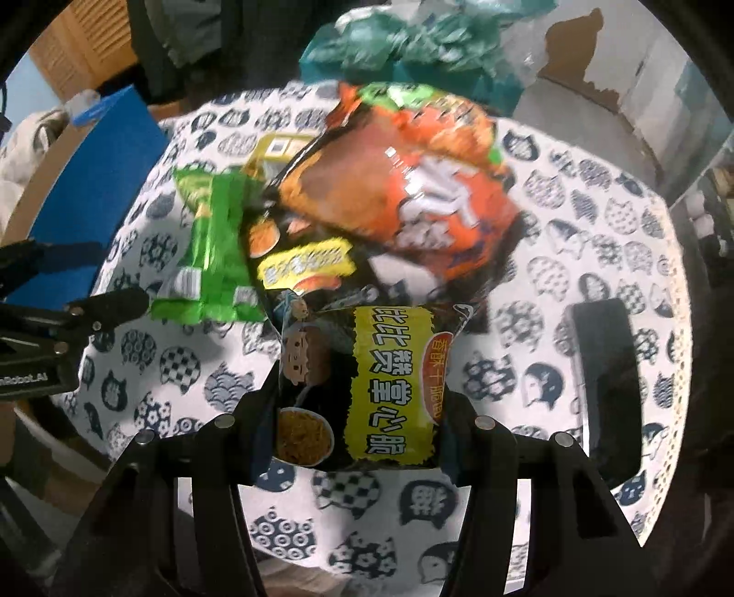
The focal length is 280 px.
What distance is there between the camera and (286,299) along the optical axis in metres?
0.107

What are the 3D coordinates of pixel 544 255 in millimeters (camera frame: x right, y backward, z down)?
(159, -198, -35)

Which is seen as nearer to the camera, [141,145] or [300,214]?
[300,214]

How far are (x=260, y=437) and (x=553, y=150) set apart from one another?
32.7cm

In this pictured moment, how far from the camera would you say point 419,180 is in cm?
13.0

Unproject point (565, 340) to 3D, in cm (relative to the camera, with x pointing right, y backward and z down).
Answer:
(16.3, -17.4, 3.3)

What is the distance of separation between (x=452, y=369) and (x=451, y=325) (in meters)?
0.097

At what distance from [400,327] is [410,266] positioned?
122mm

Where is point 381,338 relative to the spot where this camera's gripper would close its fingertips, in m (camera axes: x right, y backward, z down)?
(0.007, 0.039, -0.023)

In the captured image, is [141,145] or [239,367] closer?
[239,367]

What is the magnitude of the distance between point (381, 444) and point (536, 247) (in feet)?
0.676

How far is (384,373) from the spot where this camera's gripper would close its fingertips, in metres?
0.046

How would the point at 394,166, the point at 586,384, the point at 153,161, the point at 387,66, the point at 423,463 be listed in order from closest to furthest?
the point at 423,463 < the point at 394,166 < the point at 586,384 < the point at 153,161 < the point at 387,66

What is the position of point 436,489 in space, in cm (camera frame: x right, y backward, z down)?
(5.1, -14.2, 12.0)

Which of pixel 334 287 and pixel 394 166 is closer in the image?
pixel 394 166

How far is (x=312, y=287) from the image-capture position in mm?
174

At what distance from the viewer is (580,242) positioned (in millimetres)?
195

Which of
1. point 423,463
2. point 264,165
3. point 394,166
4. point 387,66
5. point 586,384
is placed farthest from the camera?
point 387,66

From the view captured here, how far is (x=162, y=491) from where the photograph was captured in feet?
0.162

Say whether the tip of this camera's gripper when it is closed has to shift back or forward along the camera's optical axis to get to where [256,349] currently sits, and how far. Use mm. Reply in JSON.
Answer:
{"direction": "forward", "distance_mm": 61}

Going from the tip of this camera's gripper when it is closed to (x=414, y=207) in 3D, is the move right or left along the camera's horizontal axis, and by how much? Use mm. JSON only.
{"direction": "right", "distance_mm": 28}

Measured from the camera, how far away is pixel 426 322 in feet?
0.308

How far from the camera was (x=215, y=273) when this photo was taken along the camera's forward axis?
16.1 cm

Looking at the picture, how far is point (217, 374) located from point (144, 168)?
0.285 m

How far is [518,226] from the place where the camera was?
0.561 feet

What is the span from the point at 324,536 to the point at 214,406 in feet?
0.374

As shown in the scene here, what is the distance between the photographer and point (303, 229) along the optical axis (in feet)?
0.614
